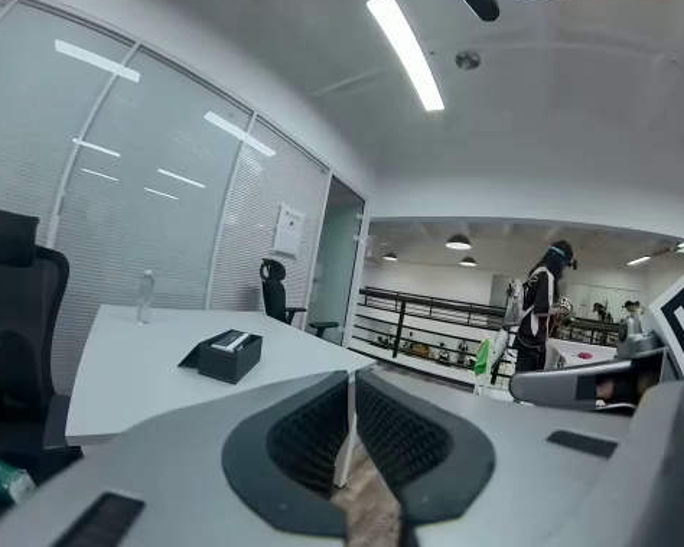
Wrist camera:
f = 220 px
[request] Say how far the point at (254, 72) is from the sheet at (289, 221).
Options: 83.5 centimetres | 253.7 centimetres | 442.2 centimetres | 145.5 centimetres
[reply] 145.5 centimetres
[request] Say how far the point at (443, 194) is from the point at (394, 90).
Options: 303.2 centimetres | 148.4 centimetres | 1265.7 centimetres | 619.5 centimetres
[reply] 148.4 centimetres
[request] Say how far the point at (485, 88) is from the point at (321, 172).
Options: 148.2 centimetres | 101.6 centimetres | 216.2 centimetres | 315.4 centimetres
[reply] 216.2 centimetres
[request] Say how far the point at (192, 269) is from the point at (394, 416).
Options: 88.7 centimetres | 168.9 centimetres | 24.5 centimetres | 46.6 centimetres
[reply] 168.9 centimetres
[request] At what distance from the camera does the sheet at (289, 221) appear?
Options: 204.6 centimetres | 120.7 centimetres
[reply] 204.6 centimetres
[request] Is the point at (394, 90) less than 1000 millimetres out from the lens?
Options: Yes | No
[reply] No
